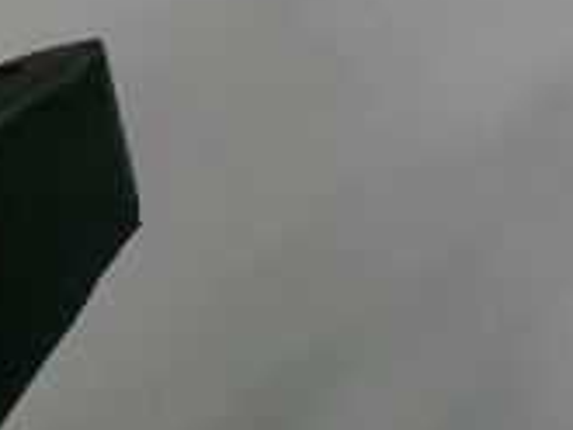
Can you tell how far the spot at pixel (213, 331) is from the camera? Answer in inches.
6.6 in.
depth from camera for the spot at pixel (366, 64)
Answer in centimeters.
18.3 cm.
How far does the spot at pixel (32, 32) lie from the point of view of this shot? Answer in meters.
0.198 m.
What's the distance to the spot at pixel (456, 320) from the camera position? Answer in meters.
0.160 m.
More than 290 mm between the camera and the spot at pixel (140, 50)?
No.
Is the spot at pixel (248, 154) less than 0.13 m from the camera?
No.
